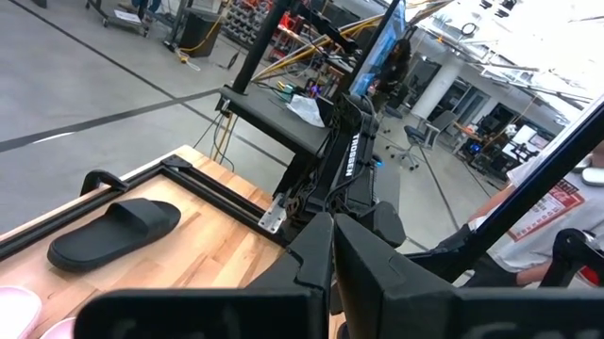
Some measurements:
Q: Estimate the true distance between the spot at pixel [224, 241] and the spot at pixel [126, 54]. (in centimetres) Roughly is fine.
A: Somewhere around 342 centimetres.
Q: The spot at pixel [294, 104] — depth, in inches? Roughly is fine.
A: The spot at pixel [294, 104] sits about 48 inches away.
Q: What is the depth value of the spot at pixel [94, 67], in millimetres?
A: 2732 millimetres or so.
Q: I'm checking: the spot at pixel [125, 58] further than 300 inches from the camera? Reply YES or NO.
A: NO
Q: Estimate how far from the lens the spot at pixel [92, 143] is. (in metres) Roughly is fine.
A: The spot at pixel [92, 143] sits about 1.96 metres away.
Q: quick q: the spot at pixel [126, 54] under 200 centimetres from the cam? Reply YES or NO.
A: NO
